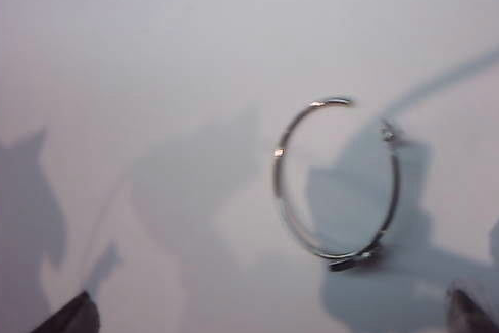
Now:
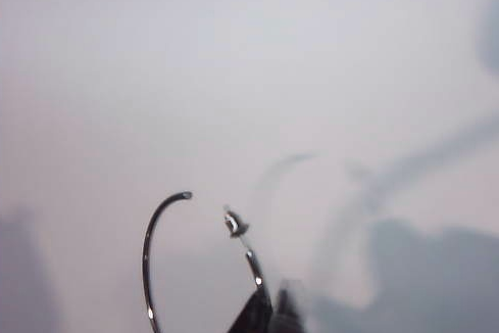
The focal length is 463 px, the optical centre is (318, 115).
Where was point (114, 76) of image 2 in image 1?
[124, 10]
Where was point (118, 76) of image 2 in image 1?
[128, 9]
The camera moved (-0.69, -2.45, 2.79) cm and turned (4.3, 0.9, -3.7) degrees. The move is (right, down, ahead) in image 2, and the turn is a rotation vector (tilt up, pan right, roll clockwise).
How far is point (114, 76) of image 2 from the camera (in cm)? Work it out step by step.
Match in image 1: (124, 10)
Lens distortion: small
Corrected for the turn = (124, 10) rotated by (-4.3, -0.9, 3.7) degrees = (124, 33)
Parallax in y = 33 - 76 = -43 px
Pixels from centre = 33 - 115 = -82 px
Depth = (focal length · move down - pixels from centre · move ahead) / parallax = (463 · (-2.45) - (-82) · 2.79) / (-43) = (-1134.35 - (-228.78)) / (-43) = -905.57 / (-43) = 21.1 cm
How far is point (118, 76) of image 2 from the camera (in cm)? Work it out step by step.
Match in image 1: (128, 9)
Lens distortion: small
Corrected for the turn = (128, 9) rotated by (-4.3, -0.9, 3.7) degrees = (128, 32)
Parallax in y = 32 - 76 = -44 px
Pixels from centre = 32 - 115 = -83 px
Depth = (focal length · move down - pixels from centre · move ahead) / parallax = (463 · (-2.45) - (-83) · 2.79) / (-44) = (-1134.35 - (-231.57)) / (-44) = -902.78 / (-44) = 20.5 cm
